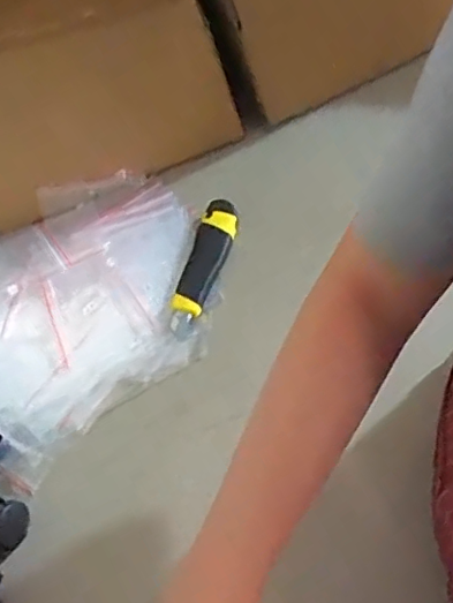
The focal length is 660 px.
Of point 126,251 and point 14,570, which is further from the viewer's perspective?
point 126,251

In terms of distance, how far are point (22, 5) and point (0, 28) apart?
0.099ft

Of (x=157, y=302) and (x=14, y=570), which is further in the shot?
(x=157, y=302)

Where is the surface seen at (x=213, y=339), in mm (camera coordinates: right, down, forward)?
(-10, 38, 634)

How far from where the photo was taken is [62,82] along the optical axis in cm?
69.0

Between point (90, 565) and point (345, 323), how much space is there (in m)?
0.307

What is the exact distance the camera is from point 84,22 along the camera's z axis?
65.2 cm

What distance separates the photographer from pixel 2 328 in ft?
2.314

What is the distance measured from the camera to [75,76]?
0.689 m

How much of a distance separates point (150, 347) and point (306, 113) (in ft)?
1.081

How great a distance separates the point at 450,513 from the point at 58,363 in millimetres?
427

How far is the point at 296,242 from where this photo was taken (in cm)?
67.3

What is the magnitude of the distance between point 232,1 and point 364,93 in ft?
0.647

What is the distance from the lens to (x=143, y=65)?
2.303ft

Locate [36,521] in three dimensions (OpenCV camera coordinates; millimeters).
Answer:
(-163, 193, 581)

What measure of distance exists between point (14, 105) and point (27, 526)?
0.406 meters

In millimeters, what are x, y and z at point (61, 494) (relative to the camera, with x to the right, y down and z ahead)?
(-143, 172, 588)

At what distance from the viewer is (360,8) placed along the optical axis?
699mm

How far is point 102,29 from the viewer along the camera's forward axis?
2.175ft

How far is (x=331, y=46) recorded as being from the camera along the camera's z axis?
2.342ft
